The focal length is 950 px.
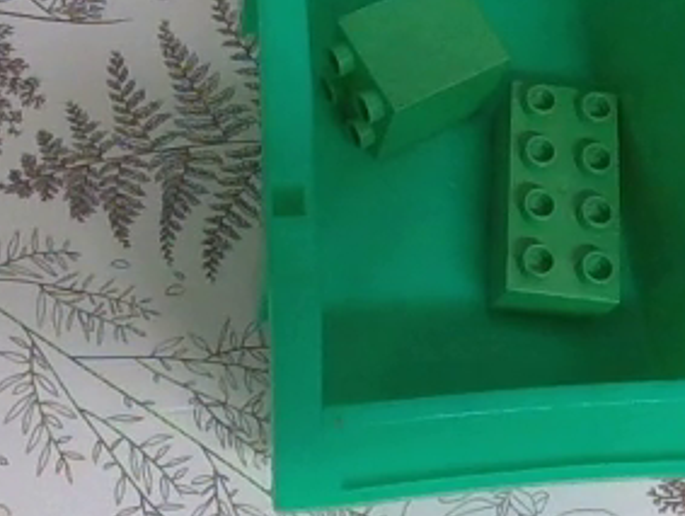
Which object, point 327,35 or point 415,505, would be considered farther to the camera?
point 327,35

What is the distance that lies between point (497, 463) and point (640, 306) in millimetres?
76

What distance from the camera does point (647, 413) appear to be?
8.66 inches

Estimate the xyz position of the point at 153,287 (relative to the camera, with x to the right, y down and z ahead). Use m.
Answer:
(-0.052, 0.008, 0.260)

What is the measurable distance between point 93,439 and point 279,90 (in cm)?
10.8

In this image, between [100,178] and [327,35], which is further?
[327,35]

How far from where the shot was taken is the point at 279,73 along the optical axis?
7.81 inches

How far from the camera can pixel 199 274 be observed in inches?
10.34

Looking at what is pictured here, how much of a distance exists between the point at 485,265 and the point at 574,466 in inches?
2.67

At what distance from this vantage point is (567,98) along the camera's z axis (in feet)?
0.89

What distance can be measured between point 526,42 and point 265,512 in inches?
6.40

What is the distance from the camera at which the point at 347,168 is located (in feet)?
0.90

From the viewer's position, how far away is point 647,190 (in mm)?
266

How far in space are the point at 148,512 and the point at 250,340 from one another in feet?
0.17

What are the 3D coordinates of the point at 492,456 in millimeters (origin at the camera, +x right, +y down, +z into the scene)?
(35, 46, 219)

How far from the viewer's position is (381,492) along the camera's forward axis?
219mm

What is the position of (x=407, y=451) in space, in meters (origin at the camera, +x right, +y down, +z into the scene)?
(0.015, 0.044, 0.214)

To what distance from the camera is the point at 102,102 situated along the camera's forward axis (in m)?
0.28

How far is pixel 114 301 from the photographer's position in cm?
25.7

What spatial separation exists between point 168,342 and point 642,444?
0.12 metres
